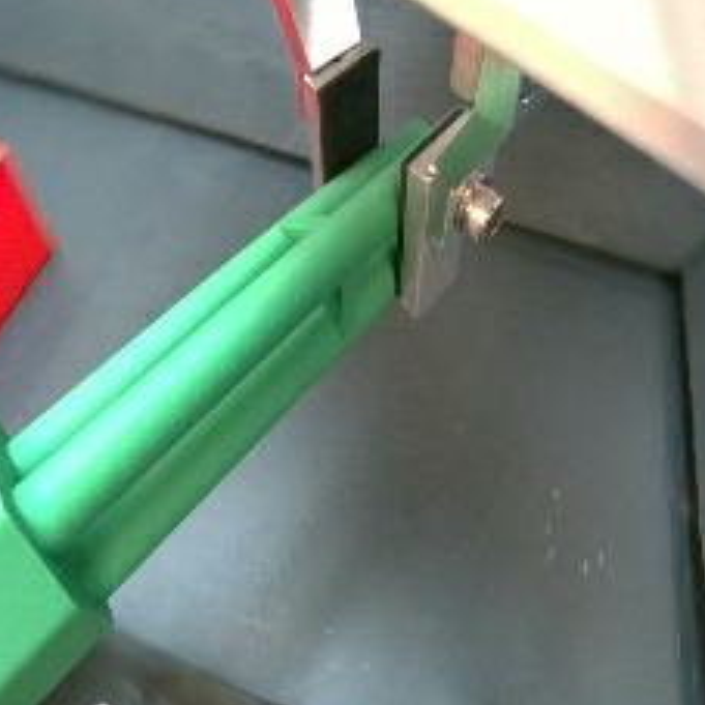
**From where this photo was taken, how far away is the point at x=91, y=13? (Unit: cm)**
Seen from the camera, the point at x=91, y=13 lies at a depth of 31.1 cm.

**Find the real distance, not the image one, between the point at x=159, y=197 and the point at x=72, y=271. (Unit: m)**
The 3D distance between the point at x=159, y=197 and the point at x=72, y=271 comes to 0.058 m.

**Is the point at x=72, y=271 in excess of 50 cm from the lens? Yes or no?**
no

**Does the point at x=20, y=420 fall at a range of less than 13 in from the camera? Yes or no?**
yes

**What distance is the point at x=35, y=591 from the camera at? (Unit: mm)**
In camera coordinates, the point at x=35, y=591 has a depth of 86 mm.

